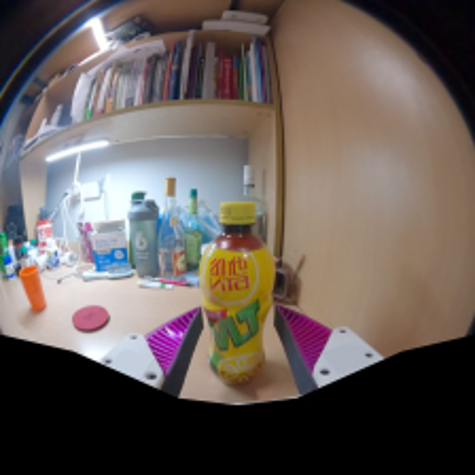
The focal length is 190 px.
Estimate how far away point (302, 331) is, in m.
0.099
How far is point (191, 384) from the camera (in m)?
0.166
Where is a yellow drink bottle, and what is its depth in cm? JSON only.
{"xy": [236, 270], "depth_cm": 13.7}
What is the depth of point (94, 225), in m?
0.465
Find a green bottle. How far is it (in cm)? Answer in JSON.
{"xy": [194, 238], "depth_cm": 52.2}
